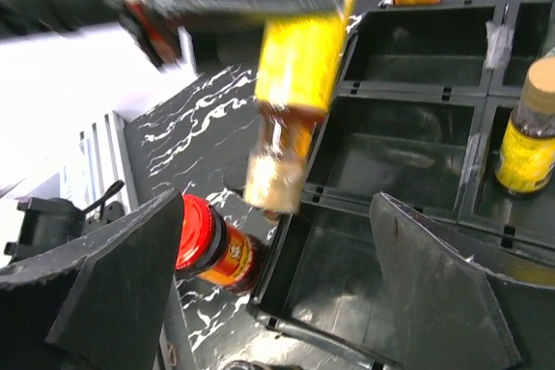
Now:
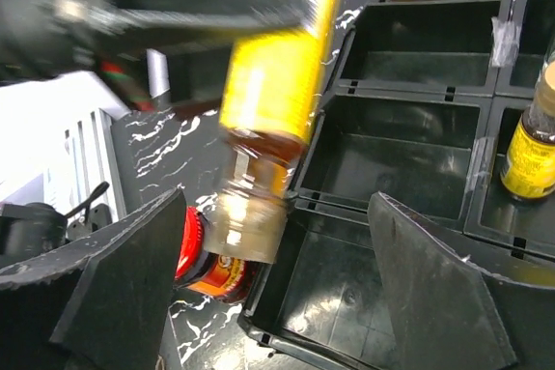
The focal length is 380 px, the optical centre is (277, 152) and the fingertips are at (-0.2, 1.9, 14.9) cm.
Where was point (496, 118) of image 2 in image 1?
[489, 116]
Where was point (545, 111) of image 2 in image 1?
[531, 108]
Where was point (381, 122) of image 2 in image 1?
[383, 121]
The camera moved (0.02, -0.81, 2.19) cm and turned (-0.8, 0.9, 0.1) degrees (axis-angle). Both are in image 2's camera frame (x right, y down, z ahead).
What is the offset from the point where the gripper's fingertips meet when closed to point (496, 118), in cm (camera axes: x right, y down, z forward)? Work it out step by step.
In image 1: (489, 116)
Lens distortion: small
Corrected for the turn = (489, 116) rotated by (0.8, -0.9, -0.1) degrees = (481, 111)
Parallax in x = 481 - 496 = -15 px
Pixels from centre = 481 - 277 = 204 px
Depth = (focal length * move right - pixels from centre * move ahead) / parallax = (380 * 0.02 - 204 * 2.19) / (-15) = (7.6 - 446.76) / (-15) = -439.16 / (-15) = 29.3 cm
Right of the camera: about 17.2 cm
Down from the camera: about -2.7 cm
From the fingertips = (right, down, depth) - fingertips = (17.2, -2.7, 29.3) - (-0.2, 1.9, 14.9) = (17.4, -4.6, 14.4) cm
Between the fingers? no
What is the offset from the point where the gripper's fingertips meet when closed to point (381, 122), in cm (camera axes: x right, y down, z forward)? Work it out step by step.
In image 1: (383, 121)
Lens distortion: small
Corrected for the turn = (383, 121) rotated by (0.8, -0.9, -0.1) degrees = (377, 116)
Parallax in y = 116 - 122 = -6 px, too small to triangulate
Estimated depth: about 39.0 cm
Right of the camera: about 10.8 cm
Down from the camera: about -3.2 cm
From the fingertips = (right, down, depth) - fingertips = (10.8, -3.2, 39.0) - (-0.2, 1.9, 14.9) = (11.0, -5.1, 24.1) cm
Between the fingers? no
